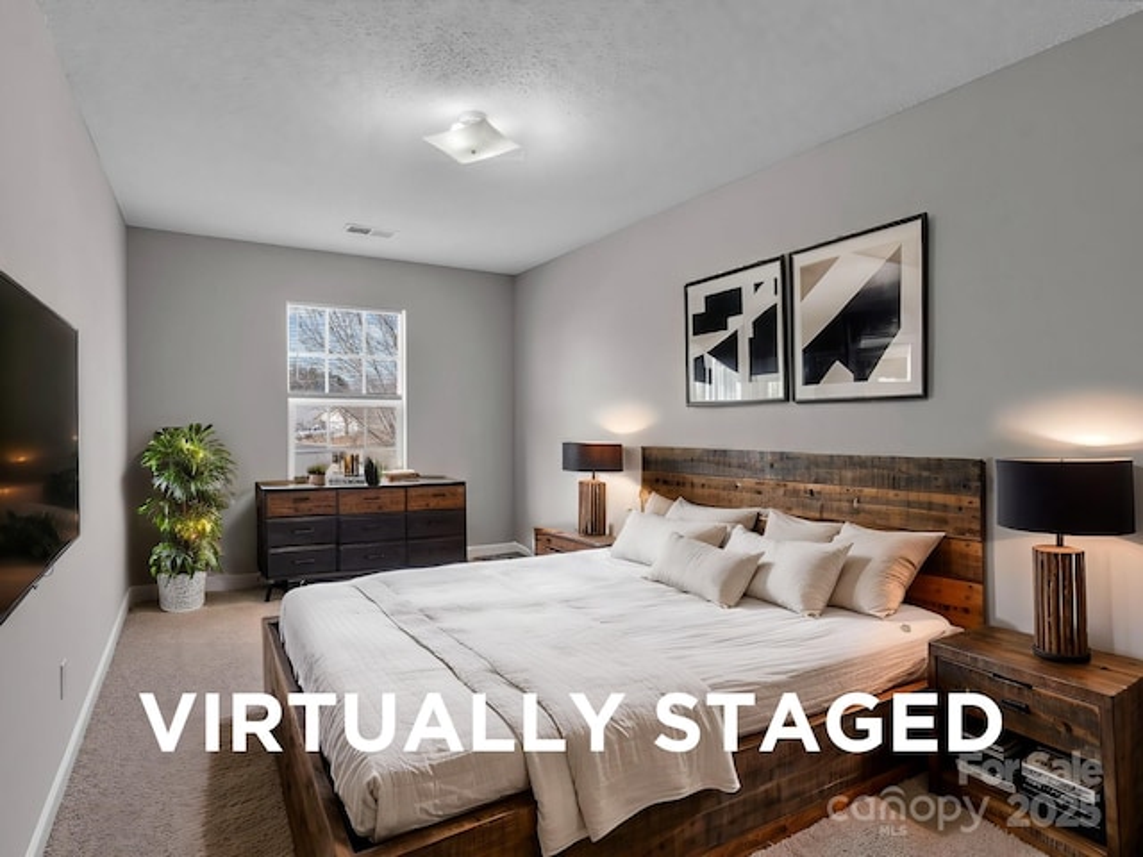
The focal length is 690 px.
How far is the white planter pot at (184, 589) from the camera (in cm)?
482.4
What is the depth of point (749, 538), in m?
3.443
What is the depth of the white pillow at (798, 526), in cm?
345.3
